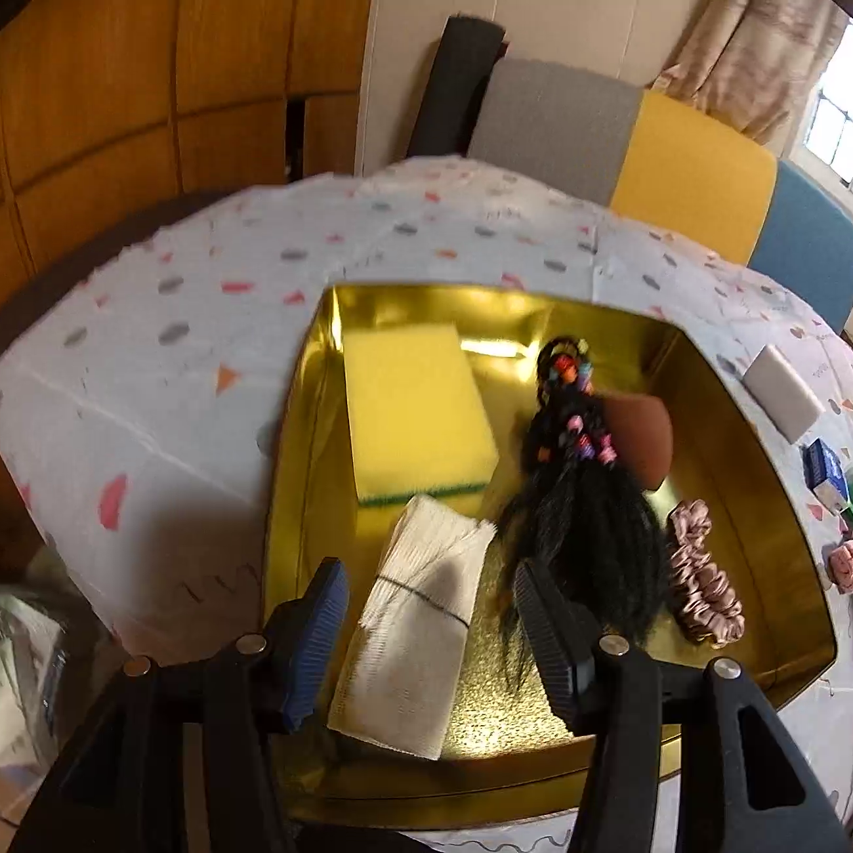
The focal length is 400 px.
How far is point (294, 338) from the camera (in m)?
0.28
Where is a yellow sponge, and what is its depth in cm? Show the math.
Position in the image: (420, 434)
Edge pixels: (349, 418), (482, 406)
Size in pixels = sqrt((482 - 349)**2 + (418 - 406)**2) = 134 px
Real size ~ 6.9 cm
Distance = focal length * real size / size in pixels = 400 * 6.9 / 134 = 20.6 cm
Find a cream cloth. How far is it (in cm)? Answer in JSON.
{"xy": [394, 694], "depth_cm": 12.1}
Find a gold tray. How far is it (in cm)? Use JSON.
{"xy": [511, 762], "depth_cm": 13.5}
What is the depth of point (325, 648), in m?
0.09
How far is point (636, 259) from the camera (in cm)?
49.1
